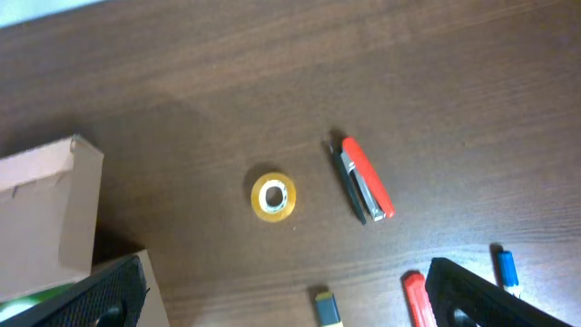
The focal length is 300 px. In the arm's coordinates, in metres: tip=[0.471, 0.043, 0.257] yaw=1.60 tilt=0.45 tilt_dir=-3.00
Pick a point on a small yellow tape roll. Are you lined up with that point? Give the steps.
Small yellow tape roll: at (273, 197)
Spot straight below the gripper: (301, 195)
Offset right in the picture ≈ -0.034 m
Offset up in the picture ≈ -0.003 m
Picture right, in the arm's axes = (cos(yaw), sin(yaw)) = (cos(1.60), sin(1.60)) = (-0.029, 1.000)
Picture up, in the arm's axes = (-sin(yaw), cos(yaw)) = (-1.000, -0.029)
Move = offset right × picture right + offset up × picture up = -0.034 × (-0.029, 1.000) + (-0.003) × (-1.000, -0.029) = (0.004, -0.034) m
Goal = tip + move = (0.471, 0.043) + (0.004, -0.034) = (0.475, 0.009) m
Length of the move = √(0.004² + (-0.034)²) = 0.034 m
Lined up (within 0.02 m)? 0.034 ≥ 0.02, so no
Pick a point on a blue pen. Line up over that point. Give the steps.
Blue pen: at (506, 269)
Spot straight below the gripper: (301, 195)
Offset right in the picture ≈ 0.236 m
Offset up in the picture ≈ -0.083 m
Picture right, in the arm's axes = (cos(yaw), sin(yaw)) = (cos(1.60), sin(1.60)) = (-0.029, 1.000)
Picture up, in the arm's axes = (-sin(yaw), cos(yaw)) = (-1.000, -0.029)
Move = offset right × picture right + offset up × picture up = 0.236 × (-0.029, 1.000) + (-0.083) × (-1.000, -0.029) = (0.076, 0.238) m
Goal = tip + move = (0.471, 0.043) + (0.076, 0.238) = (0.547, 0.281) m
Length of the move = √(0.076² + 0.238²) = 0.250 m
Lined up before the move (within 0.02 m)? 0.250 ≥ 0.02, so no
